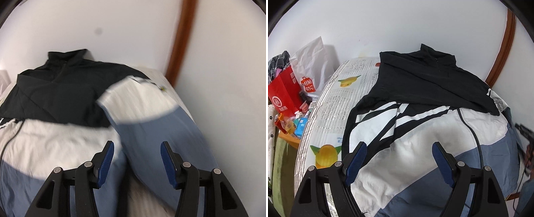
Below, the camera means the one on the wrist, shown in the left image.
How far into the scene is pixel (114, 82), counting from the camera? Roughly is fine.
0.34 m.
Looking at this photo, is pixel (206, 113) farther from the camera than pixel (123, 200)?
Yes.
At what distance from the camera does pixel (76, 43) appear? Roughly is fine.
0.38 m.
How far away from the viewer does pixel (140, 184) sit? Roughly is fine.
0.15 m.
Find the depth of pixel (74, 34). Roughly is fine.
0.35 m.
